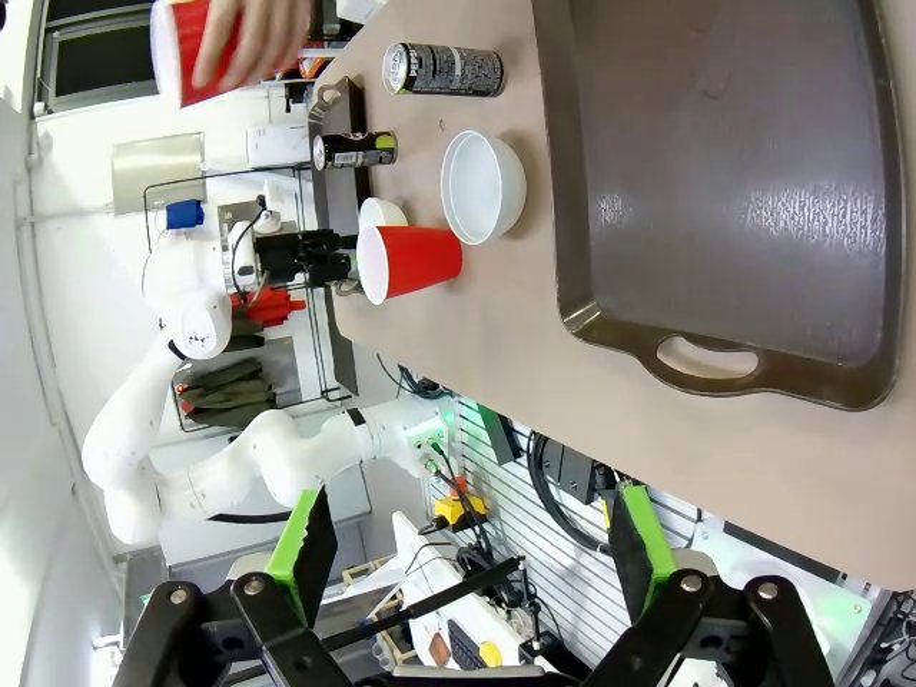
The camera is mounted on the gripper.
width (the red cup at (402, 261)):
0.077m
